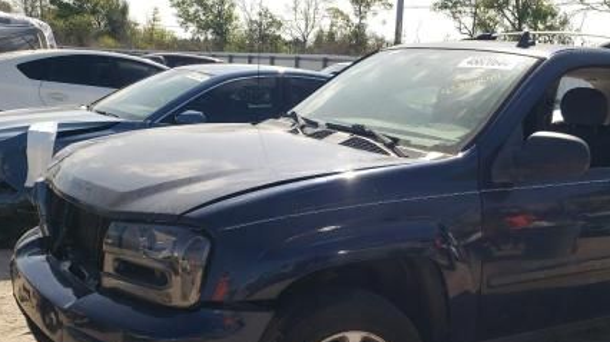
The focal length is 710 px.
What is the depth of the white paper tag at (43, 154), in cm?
430.9
